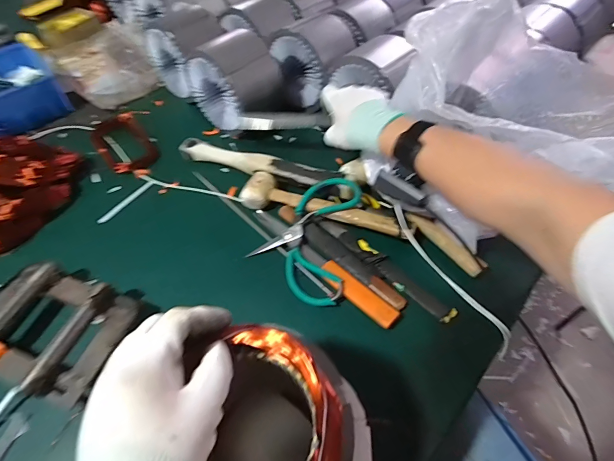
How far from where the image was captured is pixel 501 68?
0.468 meters

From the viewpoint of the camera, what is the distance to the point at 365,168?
54.0cm

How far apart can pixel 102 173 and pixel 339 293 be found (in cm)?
49.3

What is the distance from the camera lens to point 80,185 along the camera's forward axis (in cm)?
63.6

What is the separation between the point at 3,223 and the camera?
1.859 ft

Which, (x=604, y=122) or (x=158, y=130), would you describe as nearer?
(x=604, y=122)

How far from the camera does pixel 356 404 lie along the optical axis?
38.1 centimetres

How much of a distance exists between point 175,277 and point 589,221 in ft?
1.733

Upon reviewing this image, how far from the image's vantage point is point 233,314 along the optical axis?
0.593 metres

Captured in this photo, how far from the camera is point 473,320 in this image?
1.458 ft

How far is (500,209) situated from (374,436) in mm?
260

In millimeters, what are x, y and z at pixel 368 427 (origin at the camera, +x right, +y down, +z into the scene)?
(64, 205, 368)

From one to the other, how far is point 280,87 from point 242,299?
17.19 inches

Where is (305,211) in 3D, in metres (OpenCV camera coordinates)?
(-0.001, -0.029, 0.531)

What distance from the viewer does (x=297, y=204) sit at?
1.763 feet

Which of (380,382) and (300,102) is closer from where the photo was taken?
(380,382)

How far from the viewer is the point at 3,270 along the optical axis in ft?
1.743

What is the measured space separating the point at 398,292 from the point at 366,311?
0.172 ft

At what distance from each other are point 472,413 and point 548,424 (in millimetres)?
754

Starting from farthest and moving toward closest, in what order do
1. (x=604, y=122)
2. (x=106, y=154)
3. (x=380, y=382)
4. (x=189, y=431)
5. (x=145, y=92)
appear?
1. (x=145, y=92)
2. (x=106, y=154)
3. (x=604, y=122)
4. (x=380, y=382)
5. (x=189, y=431)

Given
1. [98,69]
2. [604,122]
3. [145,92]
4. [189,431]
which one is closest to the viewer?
[189,431]

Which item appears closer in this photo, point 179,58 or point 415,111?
point 415,111

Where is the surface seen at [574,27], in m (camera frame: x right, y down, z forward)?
(0.485, -0.366, 0.641)
